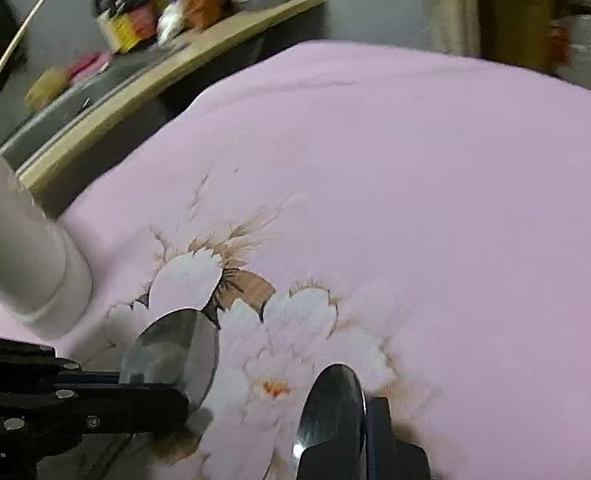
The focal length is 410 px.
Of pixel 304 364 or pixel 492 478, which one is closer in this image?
pixel 492 478

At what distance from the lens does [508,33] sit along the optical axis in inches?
45.97

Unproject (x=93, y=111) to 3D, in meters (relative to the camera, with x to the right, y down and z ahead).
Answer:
(-0.306, -0.201, 0.544)

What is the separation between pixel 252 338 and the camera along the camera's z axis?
0.183 meters

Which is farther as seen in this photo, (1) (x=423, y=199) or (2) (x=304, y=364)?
(1) (x=423, y=199)

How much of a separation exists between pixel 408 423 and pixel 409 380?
0.018 meters

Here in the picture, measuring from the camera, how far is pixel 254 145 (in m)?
0.295

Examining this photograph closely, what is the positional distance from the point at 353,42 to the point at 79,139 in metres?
0.499

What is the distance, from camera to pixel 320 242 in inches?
8.34

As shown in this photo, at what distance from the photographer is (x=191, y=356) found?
17.6cm

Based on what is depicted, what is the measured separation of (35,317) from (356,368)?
21.0cm

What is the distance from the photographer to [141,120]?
59.2cm

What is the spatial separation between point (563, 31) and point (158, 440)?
154.0 centimetres

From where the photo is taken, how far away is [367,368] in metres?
0.157

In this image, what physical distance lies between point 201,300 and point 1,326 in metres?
0.213

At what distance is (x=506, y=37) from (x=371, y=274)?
1418 mm

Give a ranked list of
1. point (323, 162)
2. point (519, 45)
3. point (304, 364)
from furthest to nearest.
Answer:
point (519, 45), point (323, 162), point (304, 364)

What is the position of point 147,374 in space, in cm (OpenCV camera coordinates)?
(-6.6, 5.6, 16.5)

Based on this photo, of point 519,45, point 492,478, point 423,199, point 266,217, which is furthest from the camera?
point 519,45

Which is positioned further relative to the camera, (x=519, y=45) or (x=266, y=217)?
(x=519, y=45)

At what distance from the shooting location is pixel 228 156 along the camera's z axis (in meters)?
0.297

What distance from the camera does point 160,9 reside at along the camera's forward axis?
2.483ft

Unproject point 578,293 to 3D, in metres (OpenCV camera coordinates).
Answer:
(0.123, 0.020, 0.148)
